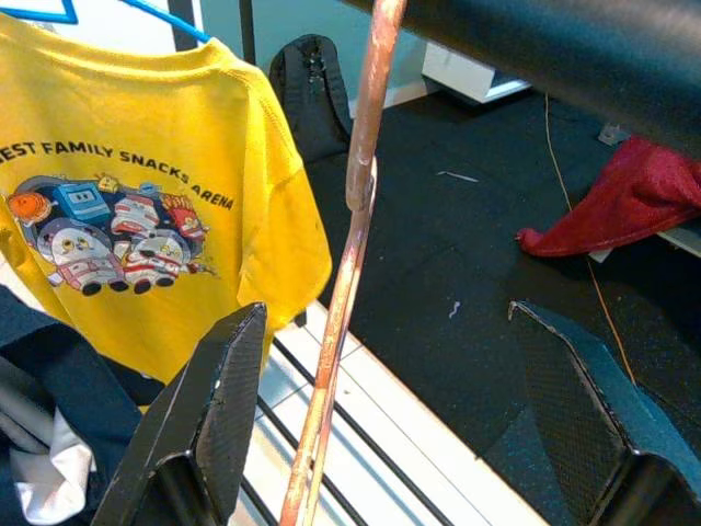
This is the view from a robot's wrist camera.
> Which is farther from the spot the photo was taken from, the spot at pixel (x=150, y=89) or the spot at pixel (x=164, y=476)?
The spot at pixel (x=150, y=89) is the more distant one.
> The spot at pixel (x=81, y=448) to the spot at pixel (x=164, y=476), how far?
Best guess: 34.3 centimeters.
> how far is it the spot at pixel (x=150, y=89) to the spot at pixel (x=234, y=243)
It comes to 18.3 centimeters.
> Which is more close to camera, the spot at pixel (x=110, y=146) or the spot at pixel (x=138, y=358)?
The spot at pixel (x=110, y=146) is nearer.
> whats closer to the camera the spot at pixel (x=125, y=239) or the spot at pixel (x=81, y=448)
Pretty sure it's the spot at pixel (x=81, y=448).
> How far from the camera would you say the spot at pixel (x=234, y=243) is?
It's about 51.1 centimeters away.
